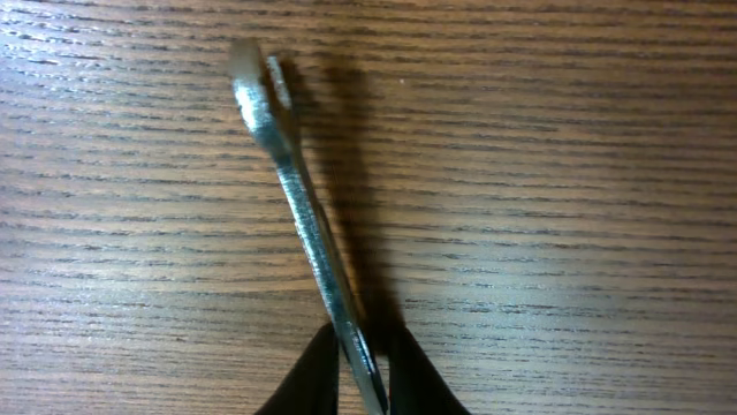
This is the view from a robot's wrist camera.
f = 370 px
How far would I have to move to get from the point at column 411, row 46 to the point at column 380, row 42 in a straight line in centimeters? Just the number. 0.6
Which is the far one, the point at column 411, row 46 or the point at column 157, row 357? point at column 157, row 357
The point at column 114, row 251 — depth in centimeters? Just the number. 8.6
Quick one: the point at column 209, row 289 nearer the lens than the point at column 380, row 42? (yes/no) no
What is the distance between the camera and the point at column 613, row 92 in centimeters? Just the number. 7.5
In this picture, how far from the camera is the point at column 93, row 142 in centimeters? Just the number. 7.7
